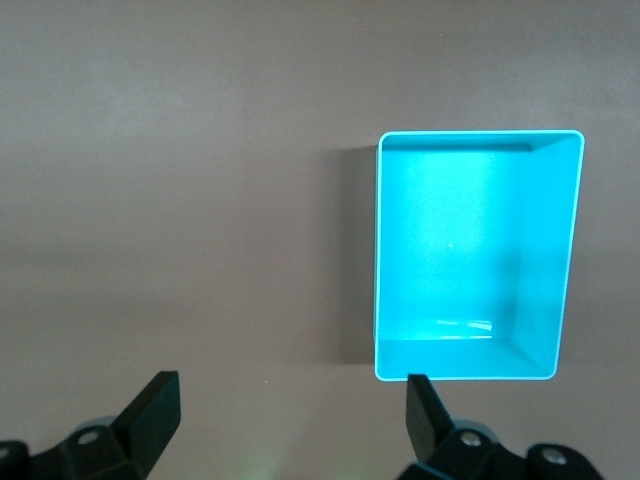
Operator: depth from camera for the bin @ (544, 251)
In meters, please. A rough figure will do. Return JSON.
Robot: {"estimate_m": 0.51}
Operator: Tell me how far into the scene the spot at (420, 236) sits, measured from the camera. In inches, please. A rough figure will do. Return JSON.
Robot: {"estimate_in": 23}
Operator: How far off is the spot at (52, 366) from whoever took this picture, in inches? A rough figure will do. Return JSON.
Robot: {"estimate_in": 25}
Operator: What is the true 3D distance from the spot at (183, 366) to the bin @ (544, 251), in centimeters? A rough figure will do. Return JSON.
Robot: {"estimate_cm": 57}
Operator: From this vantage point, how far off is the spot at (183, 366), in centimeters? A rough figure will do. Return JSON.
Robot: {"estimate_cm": 62}
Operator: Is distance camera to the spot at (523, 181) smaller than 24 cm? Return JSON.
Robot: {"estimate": false}
